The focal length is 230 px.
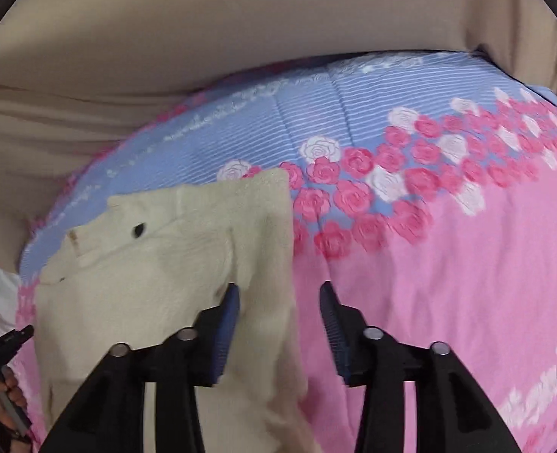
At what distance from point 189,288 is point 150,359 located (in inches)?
3.78

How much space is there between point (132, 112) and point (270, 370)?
15.97 inches

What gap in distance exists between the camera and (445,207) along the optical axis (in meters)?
0.132

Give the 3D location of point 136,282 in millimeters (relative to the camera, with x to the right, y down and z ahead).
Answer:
(-127, 49, 176)

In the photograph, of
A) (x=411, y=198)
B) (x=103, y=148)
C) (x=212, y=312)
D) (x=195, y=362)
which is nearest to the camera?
(x=195, y=362)

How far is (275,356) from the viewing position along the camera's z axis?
0.411 ft

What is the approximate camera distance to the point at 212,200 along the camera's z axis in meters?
0.182

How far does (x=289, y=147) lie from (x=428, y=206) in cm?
11.6

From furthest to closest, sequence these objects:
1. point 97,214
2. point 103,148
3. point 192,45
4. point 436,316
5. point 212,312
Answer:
1. point 103,148
2. point 97,214
3. point 192,45
4. point 436,316
5. point 212,312

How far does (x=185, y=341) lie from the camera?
2.76 inches

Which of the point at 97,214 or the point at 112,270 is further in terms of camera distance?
the point at 97,214

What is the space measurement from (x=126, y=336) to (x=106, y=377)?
138 millimetres

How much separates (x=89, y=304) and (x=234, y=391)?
7.47 inches

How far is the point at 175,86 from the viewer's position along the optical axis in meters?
0.268

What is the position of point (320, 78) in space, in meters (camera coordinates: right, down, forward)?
(0.043, -0.150, 0.200)

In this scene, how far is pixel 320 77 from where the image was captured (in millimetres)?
201

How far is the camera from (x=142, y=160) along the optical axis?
0.803ft

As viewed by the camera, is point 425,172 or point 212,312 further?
point 425,172

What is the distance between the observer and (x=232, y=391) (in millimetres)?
122

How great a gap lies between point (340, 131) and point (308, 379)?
7.15 inches

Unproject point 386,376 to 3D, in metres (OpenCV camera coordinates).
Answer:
(0.033, 0.045, 0.054)

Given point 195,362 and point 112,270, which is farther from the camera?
point 112,270

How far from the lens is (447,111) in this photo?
0.151m
